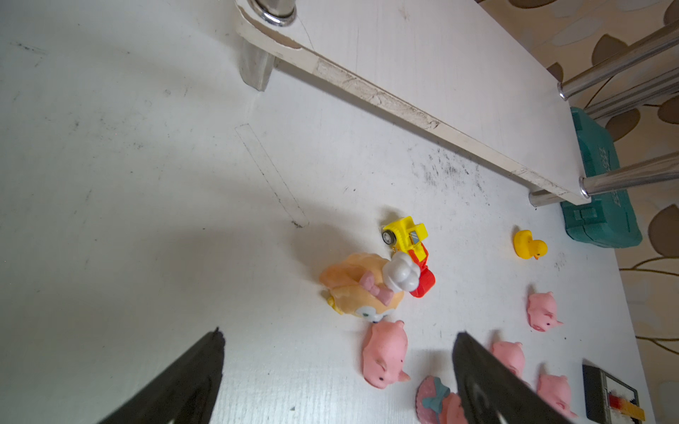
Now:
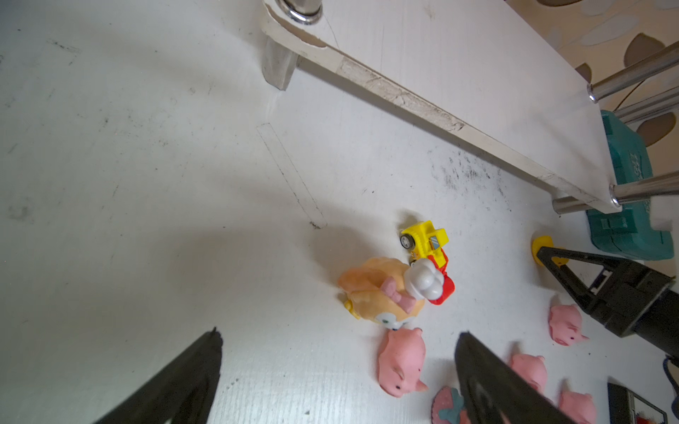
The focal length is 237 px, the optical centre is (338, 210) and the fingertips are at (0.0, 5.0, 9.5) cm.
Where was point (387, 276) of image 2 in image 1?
[366, 270]
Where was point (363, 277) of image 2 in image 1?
[342, 272]
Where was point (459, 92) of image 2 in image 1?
[433, 91]
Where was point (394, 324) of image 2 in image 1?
[374, 317]
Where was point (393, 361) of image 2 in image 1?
[376, 354]
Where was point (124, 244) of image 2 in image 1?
[100, 248]
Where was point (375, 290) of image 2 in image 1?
[354, 285]
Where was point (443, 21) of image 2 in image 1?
[418, 22]
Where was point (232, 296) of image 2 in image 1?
[216, 297]
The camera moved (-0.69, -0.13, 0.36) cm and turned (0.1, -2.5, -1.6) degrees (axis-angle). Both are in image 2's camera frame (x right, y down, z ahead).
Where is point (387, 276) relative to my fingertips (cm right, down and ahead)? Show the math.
Match in image 1: (366, 270)
Lens distortion: small
With the camera's turn undone = (366, 270) rotated by (-0.1, 2.5, 1.6) degrees = (375, 272)
Parallax in x = 375 - 387 = -12 px
Pixels from centre = 375 - 338 = 37 px
Depth = (focal length · move right - pixels from centre · move ahead) / parallax = (237 · (-0.69) - 37 · 0.36) / (-12) = (-163.53 - 13.32) / (-12) = -176.85 / (-12) = 14.7 cm
Right of the camera ≈ 3.0 cm
Down from the camera ≈ 3.8 cm
Offset = (right, down, depth) - fingertips = (3.0, 3.8, 14.7) - (0.0, 5.0, 9.5) = (3.0, -1.2, 5.2) cm
Between the fingers? no
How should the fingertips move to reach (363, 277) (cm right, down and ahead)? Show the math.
Match in image 1: (342, 272)
Lens distortion: small
With the camera's turn undone = (342, 272) rotated by (-0.1, 2.5, 1.6) degrees = (351, 273)
Parallax in x = 351 - 363 = -12 px
Pixels from centre = 351 - 338 = 13 px
Depth = (focal length · move right - pixels from centre · move ahead) / parallax = (237 · (-0.69) - 13 · 0.36) / (-12) = (-163.53 - 4.68) / (-12) = -168.21 / (-12) = 14.0 cm
Right of the camera ≈ 1.5 cm
Down from the camera ≈ 3.7 cm
Offset = (right, down, depth) - fingertips = (1.5, 3.7, 14.0) - (0.0, 5.0, 9.5) = (1.5, -1.3, 4.5) cm
Between the fingers? no
